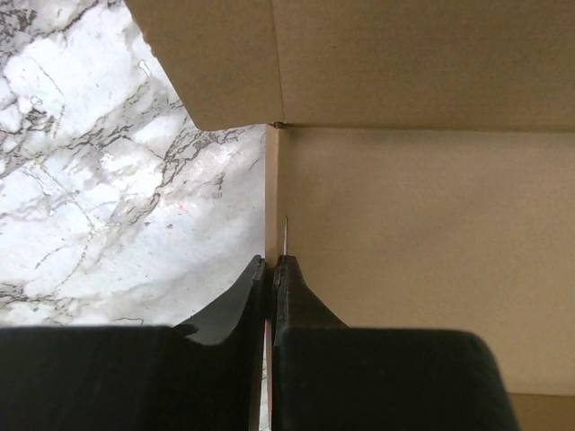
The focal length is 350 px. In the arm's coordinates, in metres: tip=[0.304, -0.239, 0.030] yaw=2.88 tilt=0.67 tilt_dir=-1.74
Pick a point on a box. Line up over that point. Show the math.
Box: pixel (420, 168)
Going straight down, the gripper lands at: (276, 254)
Gap right in the image ≈ 0.061 m
Gap up in the image ≈ 0.040 m
Image right, in the arm's axes = (cos(yaw), sin(yaw)) = (cos(2.88), sin(2.88)) = (-0.966, 0.259)
Image up, in the arm's axes = (-sin(yaw), cos(yaw)) = (-0.259, -0.966)
Move = gap right * image right + gap up * image up = 0.061 * (-0.966, 0.259) + 0.040 * (-0.259, -0.966) = (-0.069, -0.023) m
New position = tip + move = (0.304, -0.239) + (-0.069, -0.023) = (0.235, -0.262) m
Length of the move = sqrt((-0.069)^2 + (-0.023)^2) = 0.073 m
Lined up before moving (within 0.02 m)? 0.073 >= 0.02, so no
